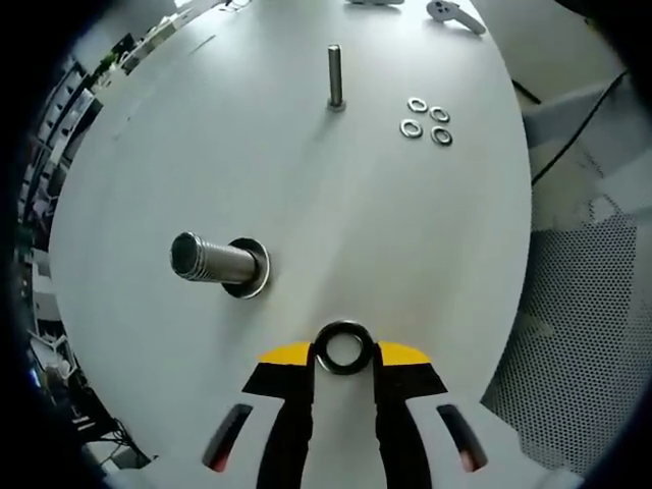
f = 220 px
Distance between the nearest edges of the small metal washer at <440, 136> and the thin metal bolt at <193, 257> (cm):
15.5cm
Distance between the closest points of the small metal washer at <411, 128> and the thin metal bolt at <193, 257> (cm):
13.8cm
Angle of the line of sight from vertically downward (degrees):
12 deg
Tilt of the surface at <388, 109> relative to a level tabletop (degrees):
0 deg
